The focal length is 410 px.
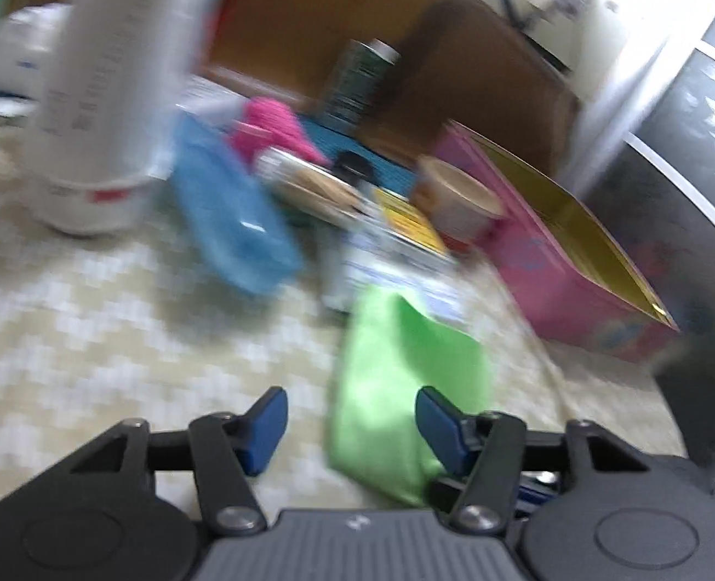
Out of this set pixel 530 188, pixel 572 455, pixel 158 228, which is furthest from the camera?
pixel 530 188

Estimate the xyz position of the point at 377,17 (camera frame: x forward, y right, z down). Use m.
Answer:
(0.452, 0.026, -0.361)

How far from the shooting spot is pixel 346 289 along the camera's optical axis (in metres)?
0.223

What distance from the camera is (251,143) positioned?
9.92 inches

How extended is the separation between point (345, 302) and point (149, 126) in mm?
137

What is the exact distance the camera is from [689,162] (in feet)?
1.703

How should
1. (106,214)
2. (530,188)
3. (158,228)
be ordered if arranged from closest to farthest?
1. (106,214)
2. (158,228)
3. (530,188)

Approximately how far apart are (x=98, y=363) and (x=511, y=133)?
0.655m

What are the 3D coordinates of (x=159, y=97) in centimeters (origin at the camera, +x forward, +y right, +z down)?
(16.1, -9.4, -9.2)

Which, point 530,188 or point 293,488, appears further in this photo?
point 530,188

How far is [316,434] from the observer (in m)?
0.168

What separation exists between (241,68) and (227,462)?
0.513 m

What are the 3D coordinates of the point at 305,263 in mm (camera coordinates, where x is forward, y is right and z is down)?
(245, -31, -16)

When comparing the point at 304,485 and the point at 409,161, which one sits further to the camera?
the point at 409,161

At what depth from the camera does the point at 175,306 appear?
176 mm

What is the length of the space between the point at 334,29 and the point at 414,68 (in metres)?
0.128

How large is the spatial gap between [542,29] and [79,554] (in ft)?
2.453

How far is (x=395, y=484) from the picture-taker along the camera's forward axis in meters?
0.159

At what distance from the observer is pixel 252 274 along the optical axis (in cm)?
18.4

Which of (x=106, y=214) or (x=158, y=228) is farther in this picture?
(x=158, y=228)

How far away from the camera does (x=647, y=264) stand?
0.591m

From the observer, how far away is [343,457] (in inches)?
6.27

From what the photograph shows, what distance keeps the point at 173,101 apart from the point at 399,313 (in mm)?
166
